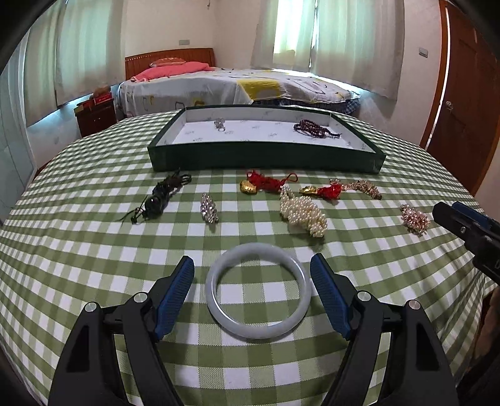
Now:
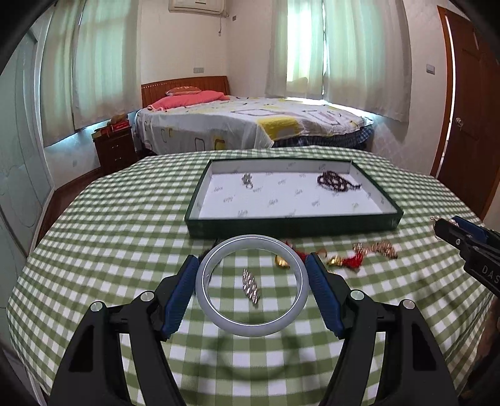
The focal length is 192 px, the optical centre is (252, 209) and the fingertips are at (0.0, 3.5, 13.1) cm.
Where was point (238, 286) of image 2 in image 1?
[195, 210]
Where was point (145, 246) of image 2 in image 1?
[108, 183]
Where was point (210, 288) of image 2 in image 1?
[164, 213]
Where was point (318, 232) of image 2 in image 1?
[291, 166]
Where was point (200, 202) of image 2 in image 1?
[168, 140]
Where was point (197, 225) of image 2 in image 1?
[160, 156]
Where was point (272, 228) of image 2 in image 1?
[239, 157]
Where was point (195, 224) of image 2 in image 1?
[159, 154]
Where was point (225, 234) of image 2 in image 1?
[188, 164]
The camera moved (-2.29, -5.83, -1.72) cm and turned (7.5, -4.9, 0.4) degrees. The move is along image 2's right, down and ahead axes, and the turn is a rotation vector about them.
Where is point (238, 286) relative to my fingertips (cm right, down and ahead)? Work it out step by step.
In image 1: (195, 210)
Lens distortion: too large to triangulate
Depth ≈ 19.4 cm
Right of the camera ≈ -1.6 cm
Down from the camera ≈ 8.3 cm
Offset = (right, down, depth) - fingertips = (-1.6, 8.3, 19.4) - (0.0, 3.5, 13.1) = (-1.6, 4.8, 6.3) cm
Is that point where the fingertips would close? no
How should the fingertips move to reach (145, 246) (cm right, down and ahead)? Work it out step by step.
In image 1: (108, 183)
Lens distortion: too large to triangulate
Depth ≈ 23.8 cm
Right of the camera ≈ -15.2 cm
Down from the camera ≈ 5.3 cm
Offset = (right, down, depth) - fingertips = (-15.2, 5.3, 23.8) - (0.0, 3.5, 13.1) = (-15.2, 1.8, 10.7) cm
Is that point where the fingertips would close? no
